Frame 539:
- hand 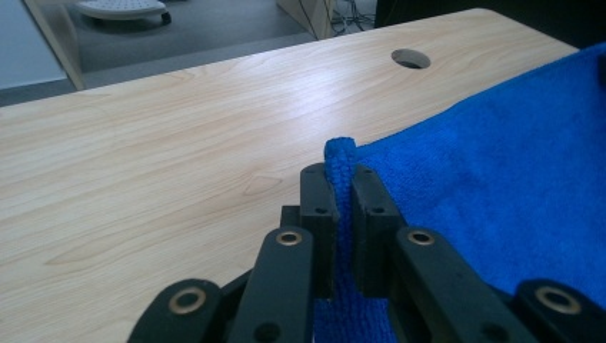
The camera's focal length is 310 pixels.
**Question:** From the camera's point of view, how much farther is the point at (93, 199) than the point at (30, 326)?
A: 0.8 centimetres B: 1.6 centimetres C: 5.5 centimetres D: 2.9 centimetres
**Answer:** C

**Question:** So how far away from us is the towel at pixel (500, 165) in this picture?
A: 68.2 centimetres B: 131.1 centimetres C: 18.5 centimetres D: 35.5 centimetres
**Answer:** C

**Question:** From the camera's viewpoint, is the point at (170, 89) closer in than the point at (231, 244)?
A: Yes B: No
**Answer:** B

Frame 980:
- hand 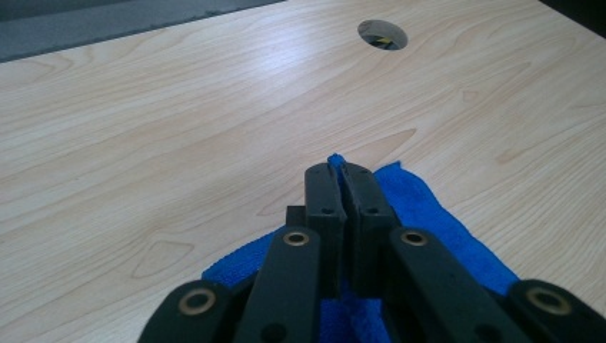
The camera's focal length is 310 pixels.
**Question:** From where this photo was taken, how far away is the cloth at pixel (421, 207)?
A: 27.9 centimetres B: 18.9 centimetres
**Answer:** B

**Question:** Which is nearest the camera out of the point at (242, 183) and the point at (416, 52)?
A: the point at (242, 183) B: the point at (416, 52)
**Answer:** A

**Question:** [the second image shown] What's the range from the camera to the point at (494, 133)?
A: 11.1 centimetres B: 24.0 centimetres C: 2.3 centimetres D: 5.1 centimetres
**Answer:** B

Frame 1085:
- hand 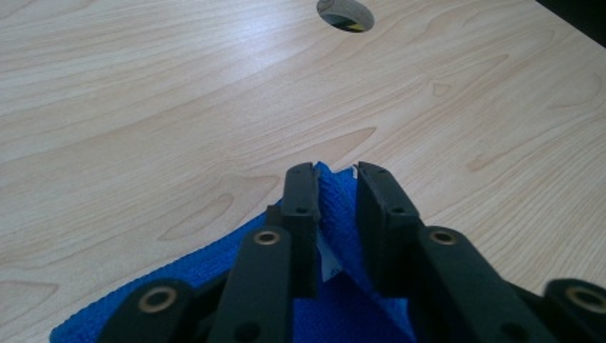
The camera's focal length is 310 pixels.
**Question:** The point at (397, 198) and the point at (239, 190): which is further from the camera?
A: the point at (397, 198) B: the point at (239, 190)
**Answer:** B

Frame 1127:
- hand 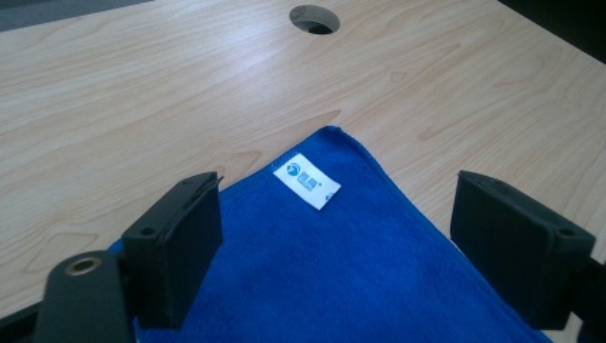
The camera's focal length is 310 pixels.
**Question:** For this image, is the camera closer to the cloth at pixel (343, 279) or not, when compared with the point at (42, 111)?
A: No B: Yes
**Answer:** B

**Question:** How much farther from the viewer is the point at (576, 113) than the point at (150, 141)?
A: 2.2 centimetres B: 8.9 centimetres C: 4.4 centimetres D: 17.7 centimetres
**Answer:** B

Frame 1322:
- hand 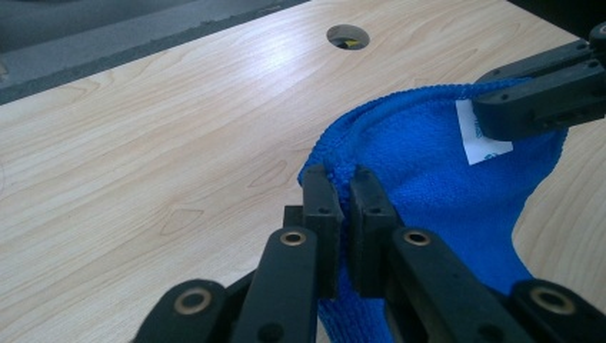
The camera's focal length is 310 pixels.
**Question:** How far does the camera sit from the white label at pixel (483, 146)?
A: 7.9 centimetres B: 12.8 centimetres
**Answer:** B

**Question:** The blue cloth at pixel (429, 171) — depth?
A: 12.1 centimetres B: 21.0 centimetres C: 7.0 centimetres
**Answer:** A

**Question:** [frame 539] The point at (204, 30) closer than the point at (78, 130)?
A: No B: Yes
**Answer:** A

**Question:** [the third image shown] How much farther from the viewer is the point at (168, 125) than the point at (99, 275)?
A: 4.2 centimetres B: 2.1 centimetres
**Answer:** A

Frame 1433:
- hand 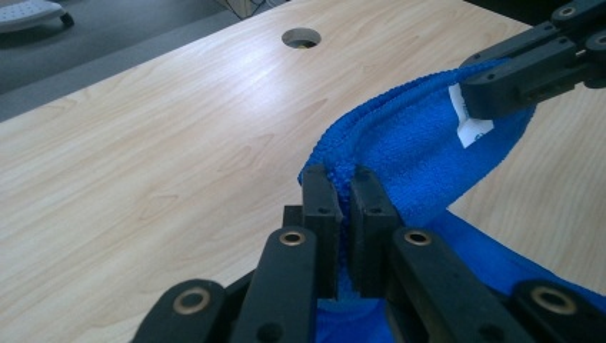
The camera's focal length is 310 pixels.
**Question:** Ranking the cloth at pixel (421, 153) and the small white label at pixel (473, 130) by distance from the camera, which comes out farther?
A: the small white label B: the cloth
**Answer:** A

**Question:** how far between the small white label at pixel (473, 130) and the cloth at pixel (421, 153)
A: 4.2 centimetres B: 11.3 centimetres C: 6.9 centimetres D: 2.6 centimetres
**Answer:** A

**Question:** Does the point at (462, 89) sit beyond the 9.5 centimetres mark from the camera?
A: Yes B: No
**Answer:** A

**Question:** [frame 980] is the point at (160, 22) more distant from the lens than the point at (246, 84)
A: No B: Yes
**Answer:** B

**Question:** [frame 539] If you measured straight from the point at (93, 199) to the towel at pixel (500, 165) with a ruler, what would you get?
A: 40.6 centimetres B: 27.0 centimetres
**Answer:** B

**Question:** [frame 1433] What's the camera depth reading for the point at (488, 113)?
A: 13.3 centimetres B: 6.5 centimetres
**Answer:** A

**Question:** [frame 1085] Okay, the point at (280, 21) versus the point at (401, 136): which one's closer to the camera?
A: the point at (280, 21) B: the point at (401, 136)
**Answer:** B

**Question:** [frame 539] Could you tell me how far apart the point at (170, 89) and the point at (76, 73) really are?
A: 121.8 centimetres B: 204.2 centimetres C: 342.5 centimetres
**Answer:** A

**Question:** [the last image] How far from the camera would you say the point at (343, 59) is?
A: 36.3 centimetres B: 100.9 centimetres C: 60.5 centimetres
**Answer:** A

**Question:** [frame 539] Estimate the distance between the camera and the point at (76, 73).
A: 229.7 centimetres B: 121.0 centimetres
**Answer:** B

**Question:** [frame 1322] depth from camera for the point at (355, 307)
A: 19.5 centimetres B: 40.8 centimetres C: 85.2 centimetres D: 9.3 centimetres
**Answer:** D

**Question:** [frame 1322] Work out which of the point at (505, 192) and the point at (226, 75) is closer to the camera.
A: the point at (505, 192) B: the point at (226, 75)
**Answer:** A

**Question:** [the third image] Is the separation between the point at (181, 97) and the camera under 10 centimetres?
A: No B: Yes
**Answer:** A

